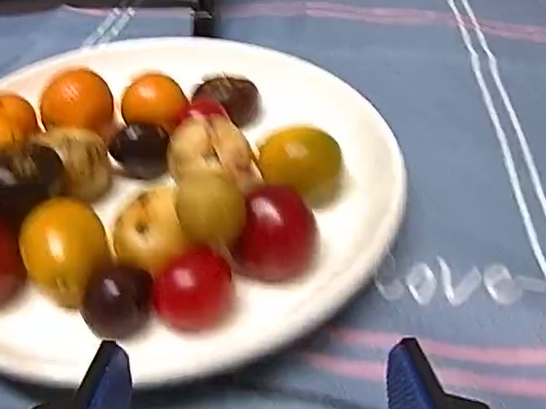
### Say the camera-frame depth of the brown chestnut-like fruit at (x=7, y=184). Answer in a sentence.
The estimated depth of the brown chestnut-like fruit at (x=7, y=184) from the camera is 21 cm.

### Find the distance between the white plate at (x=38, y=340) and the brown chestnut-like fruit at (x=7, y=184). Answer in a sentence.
Going straight from the white plate at (x=38, y=340) to the brown chestnut-like fruit at (x=7, y=184) covers 6 cm.

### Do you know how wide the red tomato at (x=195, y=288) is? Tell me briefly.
In reality, the red tomato at (x=195, y=288) is 3 cm wide.

